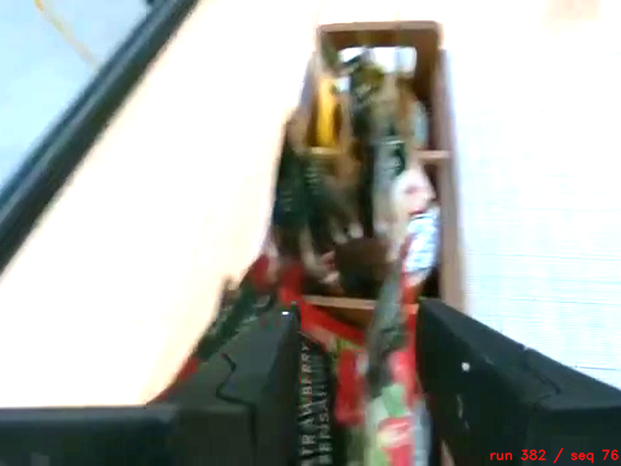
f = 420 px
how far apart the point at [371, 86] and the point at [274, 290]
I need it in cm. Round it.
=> 9
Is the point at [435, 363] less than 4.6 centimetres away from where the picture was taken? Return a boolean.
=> False
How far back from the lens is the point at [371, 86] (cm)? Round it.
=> 16
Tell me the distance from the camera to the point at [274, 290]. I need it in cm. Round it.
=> 14
